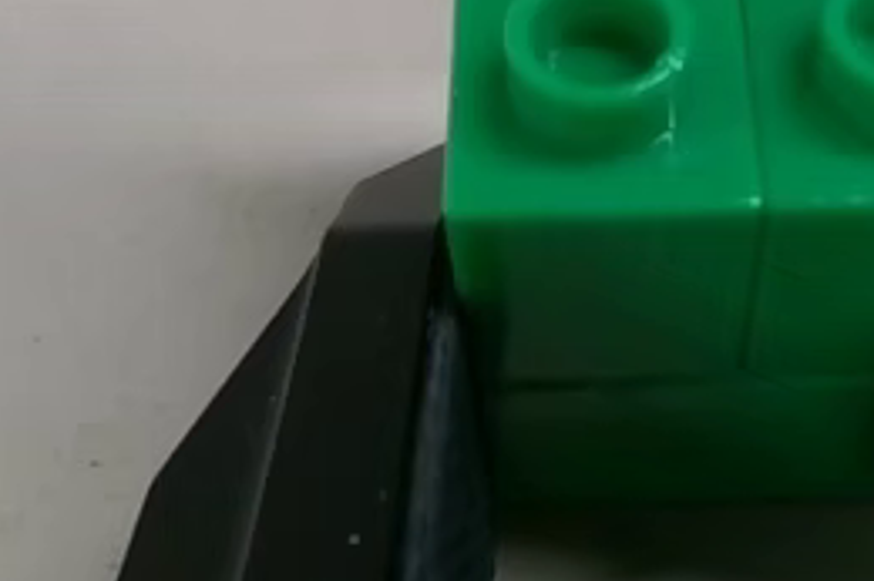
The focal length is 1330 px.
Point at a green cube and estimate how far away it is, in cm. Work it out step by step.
Position in the image: (600, 119)
Edge pixels: (452, 75), (744, 75)
Size in the image = 744 - 452 = 292 px
True size ≈ 1.6 cm
Distance from the camera = focal length × true size / size in the image = 1330 × 1.6 / 292 = 7.3 cm
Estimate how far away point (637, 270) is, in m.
0.07
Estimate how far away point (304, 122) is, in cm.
10.4
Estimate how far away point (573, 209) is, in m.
0.07
